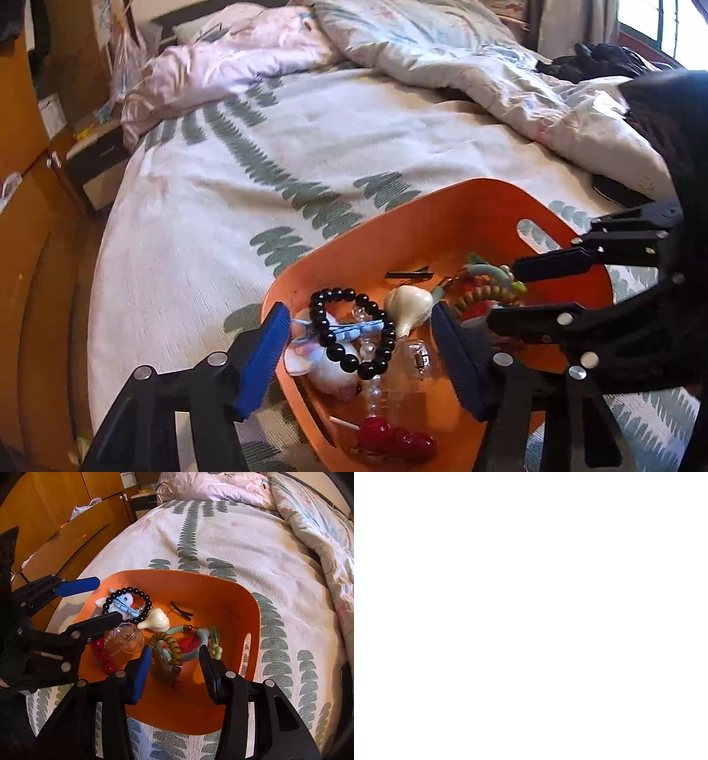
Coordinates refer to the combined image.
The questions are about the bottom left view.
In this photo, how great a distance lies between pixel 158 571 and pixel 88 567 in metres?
0.305

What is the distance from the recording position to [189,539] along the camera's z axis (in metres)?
0.315

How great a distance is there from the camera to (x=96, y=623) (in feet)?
0.344

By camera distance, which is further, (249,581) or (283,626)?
(249,581)

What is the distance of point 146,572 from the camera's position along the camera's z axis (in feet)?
0.552

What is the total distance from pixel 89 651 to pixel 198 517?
1.673 feet

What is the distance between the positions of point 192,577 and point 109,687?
0.438ft

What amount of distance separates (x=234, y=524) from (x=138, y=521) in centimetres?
37.1

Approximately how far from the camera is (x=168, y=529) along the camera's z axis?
35.0 cm

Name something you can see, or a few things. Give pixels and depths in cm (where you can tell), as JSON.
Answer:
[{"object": "bed", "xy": [220, 538], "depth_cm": 29.6}, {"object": "orange tray", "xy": [220, 596], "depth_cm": 15.2}, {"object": "mint green cord bracelet", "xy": [193, 653]}, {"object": "brown coiled band", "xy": [168, 647]}, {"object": "dark hair clip", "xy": [182, 613], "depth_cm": 19.2}, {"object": "red beads", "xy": [104, 655], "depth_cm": 16.2}]

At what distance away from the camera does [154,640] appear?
14.5cm

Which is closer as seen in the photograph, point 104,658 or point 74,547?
point 104,658

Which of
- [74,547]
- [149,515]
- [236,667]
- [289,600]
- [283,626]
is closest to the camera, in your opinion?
[236,667]

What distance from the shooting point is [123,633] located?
0.161 metres

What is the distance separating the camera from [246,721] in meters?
0.040

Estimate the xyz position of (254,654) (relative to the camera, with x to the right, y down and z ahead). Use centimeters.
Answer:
(6.3, 3.1, 9.2)

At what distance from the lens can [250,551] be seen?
254mm

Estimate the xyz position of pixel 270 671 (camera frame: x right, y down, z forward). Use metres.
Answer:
(0.114, 0.067, 0.123)
